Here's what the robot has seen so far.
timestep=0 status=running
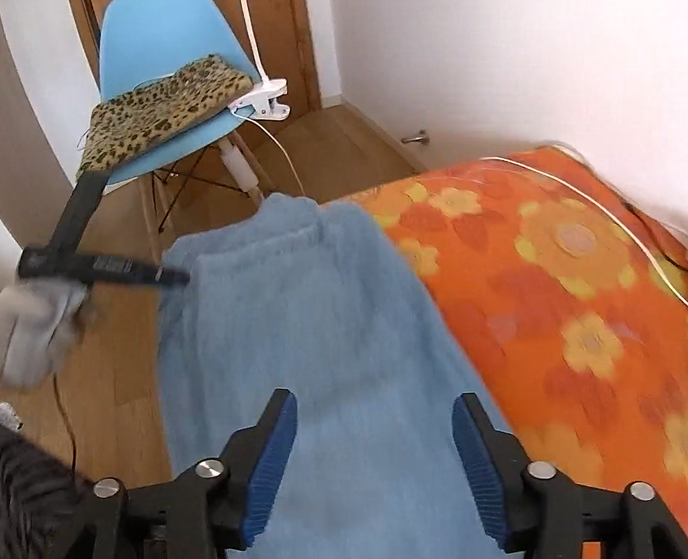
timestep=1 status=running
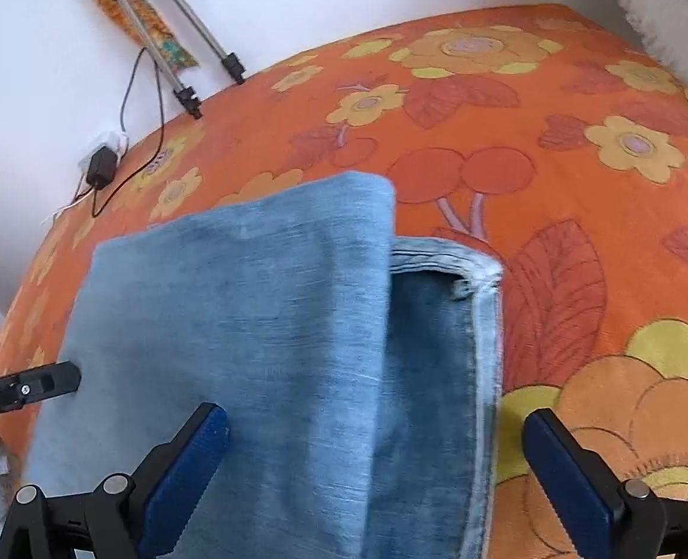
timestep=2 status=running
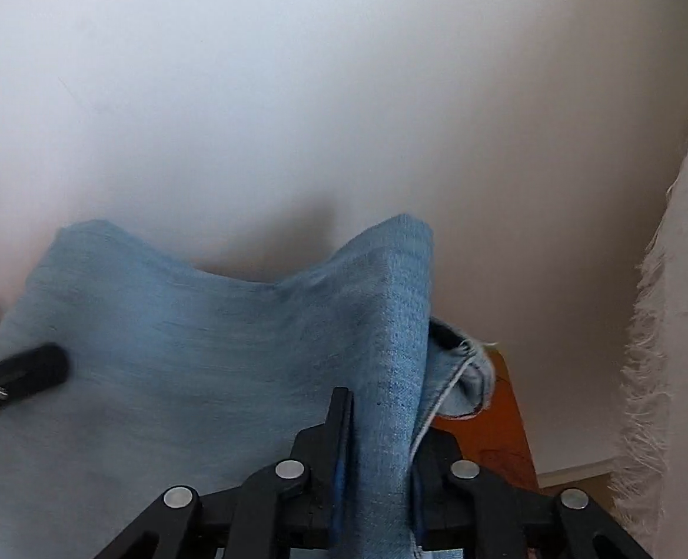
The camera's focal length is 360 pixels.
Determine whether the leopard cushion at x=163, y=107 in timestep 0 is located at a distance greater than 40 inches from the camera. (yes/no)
no
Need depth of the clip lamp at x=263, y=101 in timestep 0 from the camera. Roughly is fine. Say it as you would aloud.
twenty-three inches
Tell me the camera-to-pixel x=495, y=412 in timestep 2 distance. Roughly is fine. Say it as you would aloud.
eight inches
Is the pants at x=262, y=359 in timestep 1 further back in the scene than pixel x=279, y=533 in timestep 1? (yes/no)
yes
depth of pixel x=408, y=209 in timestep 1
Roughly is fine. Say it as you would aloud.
seven inches
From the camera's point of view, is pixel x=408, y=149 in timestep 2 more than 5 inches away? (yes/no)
yes
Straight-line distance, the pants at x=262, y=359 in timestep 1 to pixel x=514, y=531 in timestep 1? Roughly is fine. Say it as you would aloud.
four inches
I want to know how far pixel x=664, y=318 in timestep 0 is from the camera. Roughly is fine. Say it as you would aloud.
eleven inches
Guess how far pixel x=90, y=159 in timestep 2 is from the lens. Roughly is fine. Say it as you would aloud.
seven inches
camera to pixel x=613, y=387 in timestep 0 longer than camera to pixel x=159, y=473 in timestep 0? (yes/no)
no
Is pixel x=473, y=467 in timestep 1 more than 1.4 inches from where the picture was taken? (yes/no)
yes
